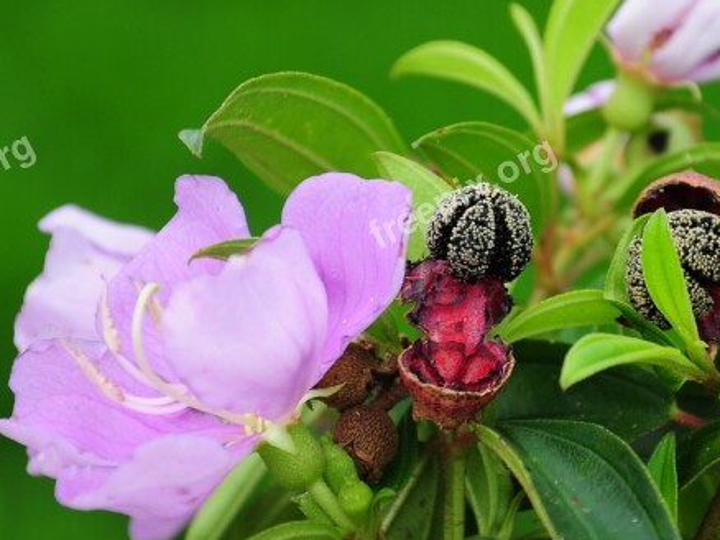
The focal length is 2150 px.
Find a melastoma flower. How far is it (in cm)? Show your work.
Pixel: (191, 341)
Endpoints: (30, 456), (401, 186)
Span in the image = sqrt((401 - 30)**2 + (456 - 186)**2) = 459 px
True span ~ 5.4 cm
Distance from the camera = focal length * true span / span in the image = 2150 * 5.4 / 459 = 25.3 cm
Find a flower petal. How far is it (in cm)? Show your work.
Pixel: (175, 257)
Endpoints: (119, 343), (224, 183)
Span in the image = sqrt((224 - 119)**2 + (343 - 183)**2) = 191 px
True span ~ 2.3 cm
Distance from the camera = focal length * true span / span in the image = 2150 * 2.3 / 191 = 25.9 cm
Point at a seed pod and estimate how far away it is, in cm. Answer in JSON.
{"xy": [696, 260], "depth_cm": 26.0}
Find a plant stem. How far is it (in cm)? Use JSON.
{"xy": [454, 535], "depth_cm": 26.9}
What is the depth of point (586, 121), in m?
0.353
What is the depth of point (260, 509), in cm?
33.1
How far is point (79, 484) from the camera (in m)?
0.248
